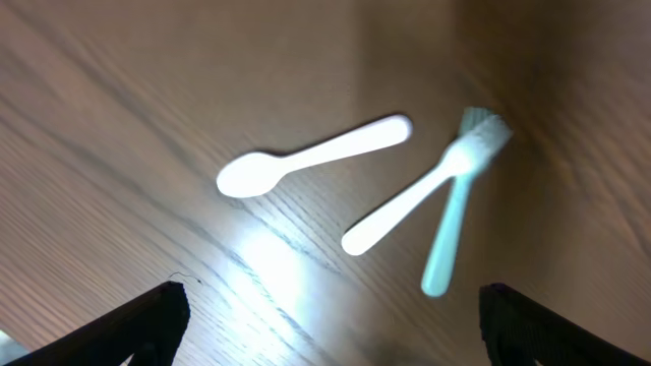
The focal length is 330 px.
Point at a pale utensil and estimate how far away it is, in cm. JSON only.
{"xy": [478, 145], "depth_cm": 25.9}
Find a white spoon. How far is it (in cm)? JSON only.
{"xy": [249, 176], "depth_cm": 27.6}
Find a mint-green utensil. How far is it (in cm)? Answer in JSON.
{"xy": [437, 276], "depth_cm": 28.2}
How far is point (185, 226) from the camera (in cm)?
28.8
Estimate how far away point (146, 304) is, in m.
0.079
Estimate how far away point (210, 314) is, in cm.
30.1
